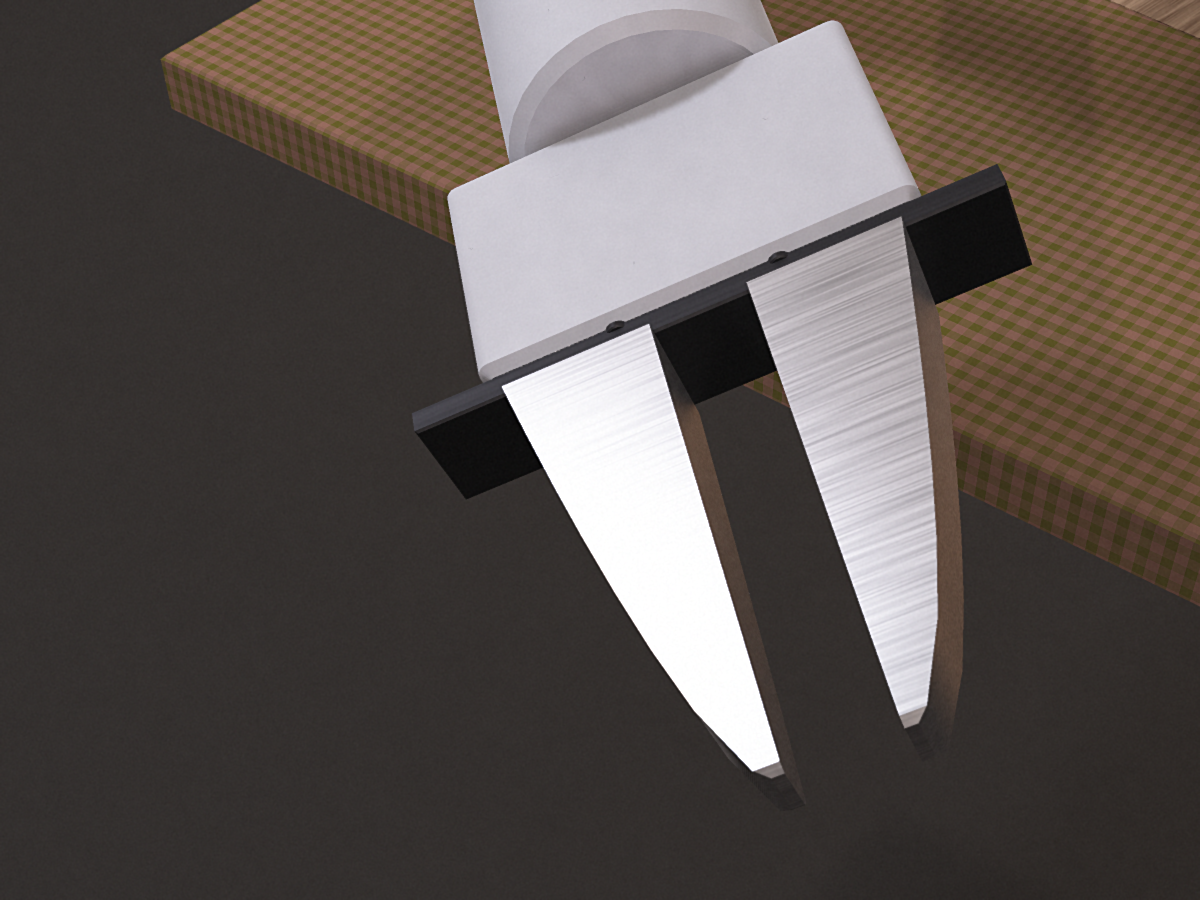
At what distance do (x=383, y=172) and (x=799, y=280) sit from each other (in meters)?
0.43

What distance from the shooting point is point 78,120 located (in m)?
2.04

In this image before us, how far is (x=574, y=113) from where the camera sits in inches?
15.31

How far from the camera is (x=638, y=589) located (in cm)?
31.2

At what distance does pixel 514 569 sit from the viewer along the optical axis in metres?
1.53

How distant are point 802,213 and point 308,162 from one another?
0.46m

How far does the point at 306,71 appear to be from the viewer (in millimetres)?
789

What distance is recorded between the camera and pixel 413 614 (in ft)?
4.90

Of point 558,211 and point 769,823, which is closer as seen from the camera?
point 558,211

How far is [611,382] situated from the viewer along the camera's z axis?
13.41 inches

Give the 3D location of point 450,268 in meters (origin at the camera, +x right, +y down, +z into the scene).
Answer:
(-0.150, -0.182, 1.828)

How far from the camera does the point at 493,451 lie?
36.3 centimetres

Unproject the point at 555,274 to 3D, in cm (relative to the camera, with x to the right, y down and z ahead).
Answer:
(-0.9, -3.5, 36.5)

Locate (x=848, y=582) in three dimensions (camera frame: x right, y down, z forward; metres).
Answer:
(0.206, 0.110, 1.508)

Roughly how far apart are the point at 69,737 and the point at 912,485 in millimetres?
1221

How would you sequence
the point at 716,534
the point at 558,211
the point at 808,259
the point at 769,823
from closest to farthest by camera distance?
the point at 716,534
the point at 808,259
the point at 558,211
the point at 769,823

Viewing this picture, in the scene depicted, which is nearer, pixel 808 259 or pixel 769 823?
pixel 808 259

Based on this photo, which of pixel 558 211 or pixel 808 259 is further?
pixel 558 211

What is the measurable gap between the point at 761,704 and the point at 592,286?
10.3 cm

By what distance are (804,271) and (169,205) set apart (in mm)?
1670

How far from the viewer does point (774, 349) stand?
330 mm

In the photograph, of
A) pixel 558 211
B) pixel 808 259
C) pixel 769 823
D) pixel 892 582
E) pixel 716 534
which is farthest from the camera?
pixel 769 823

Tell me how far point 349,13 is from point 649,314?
1.701ft
